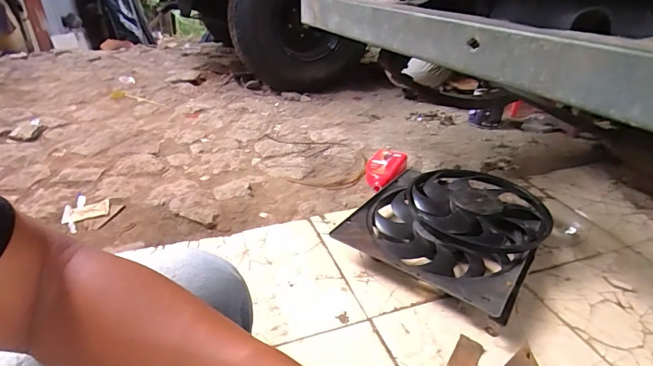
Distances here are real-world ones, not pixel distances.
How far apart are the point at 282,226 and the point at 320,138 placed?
1.868 feet

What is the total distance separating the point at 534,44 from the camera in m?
0.611

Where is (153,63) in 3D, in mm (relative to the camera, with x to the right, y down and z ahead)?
(-967, -672, 2248)

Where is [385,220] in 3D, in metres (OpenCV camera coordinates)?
(0.161, 0.102, 1.103)

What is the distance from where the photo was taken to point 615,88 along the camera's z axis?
21.44 inches

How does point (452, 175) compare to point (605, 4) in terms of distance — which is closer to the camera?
point (605, 4)

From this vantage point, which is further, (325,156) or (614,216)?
(325,156)

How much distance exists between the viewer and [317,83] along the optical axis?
1.937m

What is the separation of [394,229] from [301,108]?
91.4 centimetres

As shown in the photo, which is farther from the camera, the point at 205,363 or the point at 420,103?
the point at 420,103

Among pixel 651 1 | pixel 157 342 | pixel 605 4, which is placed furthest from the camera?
pixel 605 4

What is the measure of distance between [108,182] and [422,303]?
95.5cm

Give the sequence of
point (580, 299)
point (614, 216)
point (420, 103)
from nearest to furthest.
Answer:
1. point (580, 299)
2. point (614, 216)
3. point (420, 103)

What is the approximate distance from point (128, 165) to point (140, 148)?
0.131 m

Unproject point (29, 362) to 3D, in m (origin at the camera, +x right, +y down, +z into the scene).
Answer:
(-0.219, 0.133, 0.296)

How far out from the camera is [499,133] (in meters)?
1.588

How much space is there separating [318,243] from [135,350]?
2.703 feet

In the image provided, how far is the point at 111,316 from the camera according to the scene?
24.9 cm

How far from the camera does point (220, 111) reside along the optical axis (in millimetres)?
1681

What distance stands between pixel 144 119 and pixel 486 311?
4.727 ft

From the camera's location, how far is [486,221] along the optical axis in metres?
1.011

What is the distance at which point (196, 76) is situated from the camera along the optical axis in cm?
207.8

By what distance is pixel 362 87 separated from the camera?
6.567 ft
